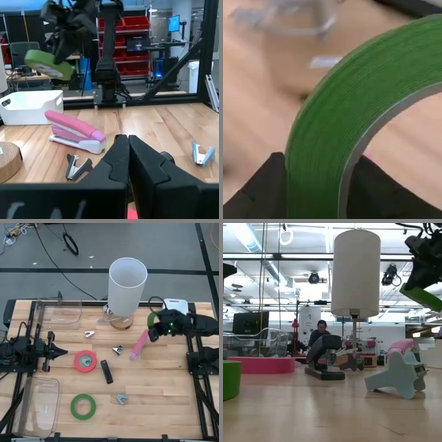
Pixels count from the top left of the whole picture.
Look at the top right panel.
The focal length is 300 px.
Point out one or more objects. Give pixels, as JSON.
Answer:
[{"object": "green tape roll", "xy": [404, 112]}]

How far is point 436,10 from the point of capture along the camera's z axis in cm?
35.9

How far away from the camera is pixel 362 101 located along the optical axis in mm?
87

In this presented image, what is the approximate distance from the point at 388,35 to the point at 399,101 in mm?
19

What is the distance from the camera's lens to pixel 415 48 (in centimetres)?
8.5

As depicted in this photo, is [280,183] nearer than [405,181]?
Yes

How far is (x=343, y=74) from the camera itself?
0.09m

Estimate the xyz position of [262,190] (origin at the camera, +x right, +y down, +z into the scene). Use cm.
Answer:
(-1.7, 2.0, 7.1)

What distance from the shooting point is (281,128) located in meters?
0.33

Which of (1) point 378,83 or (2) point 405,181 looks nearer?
(1) point 378,83

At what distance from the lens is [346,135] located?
8.8 cm

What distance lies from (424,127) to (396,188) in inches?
10.00

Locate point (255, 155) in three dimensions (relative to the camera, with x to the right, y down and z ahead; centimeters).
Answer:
(-8.6, 5.1, 32.0)

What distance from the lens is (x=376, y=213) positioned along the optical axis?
6.7cm

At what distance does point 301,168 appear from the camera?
0.09 m

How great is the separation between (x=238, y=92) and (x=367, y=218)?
1.023ft

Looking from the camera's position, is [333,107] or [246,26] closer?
[333,107]
